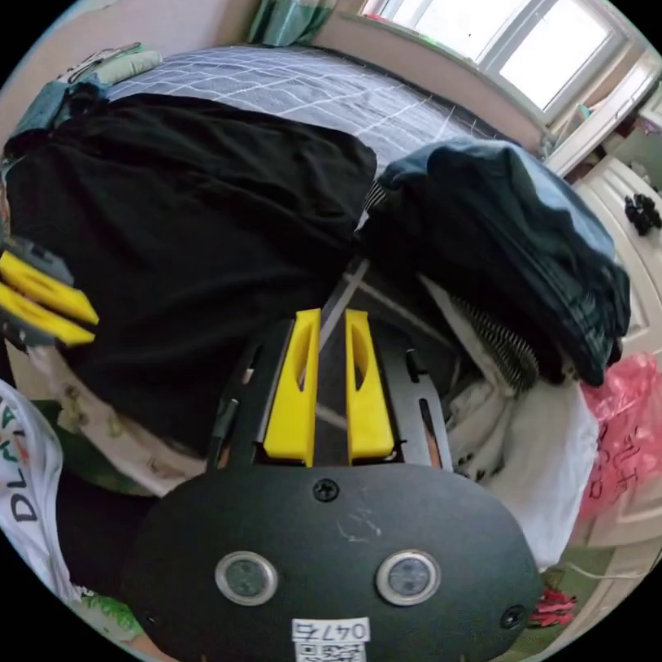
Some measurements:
How far apart are the spot at column 270, row 236 and the spot at column 395, row 295 in real space, point to point?
The real-world distance between the spot at column 270, row 236 and the spot at column 395, row 295 is approximately 0.195m.
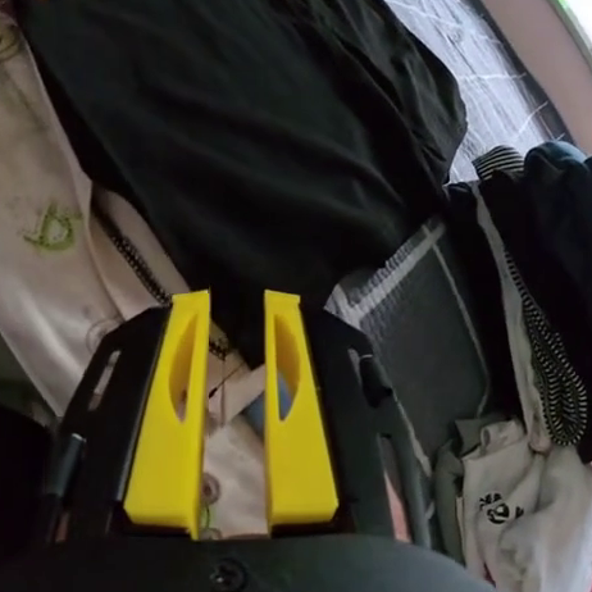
How far apart are the spot at column 146, row 156 and the spot at column 501, row 355 in real space, point to point?
The real-world distance between the spot at column 146, row 156 and the spot at column 501, row 355 is approximately 0.429m.
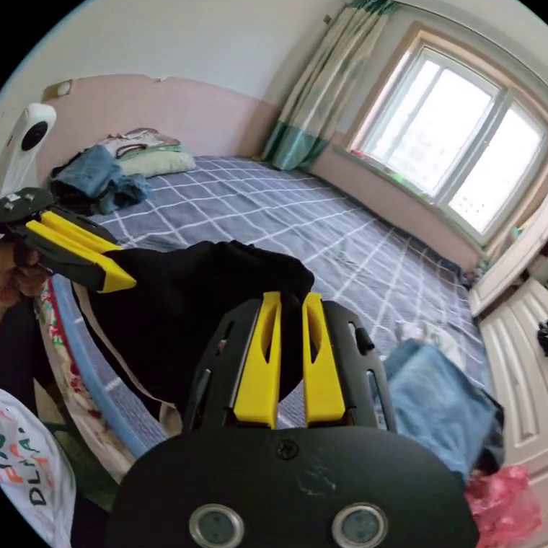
How far apart are the spot at column 226, row 392 and the spot at column 227, row 158 in real space, point to point?
The real-world distance between the spot at column 226, row 392 and the spot at column 227, row 158 is approximately 2.001m.
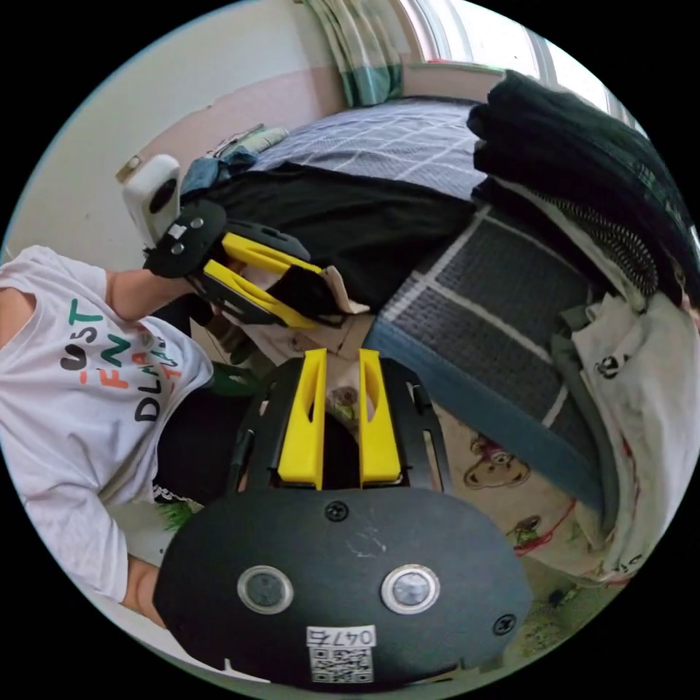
How far apart are the spot at column 443, row 383 and the spot at column 224, row 337 in real space, point to point?
The real-world distance between the spot at column 443, row 383 and the spot at column 224, row 337 is approximately 0.878m.
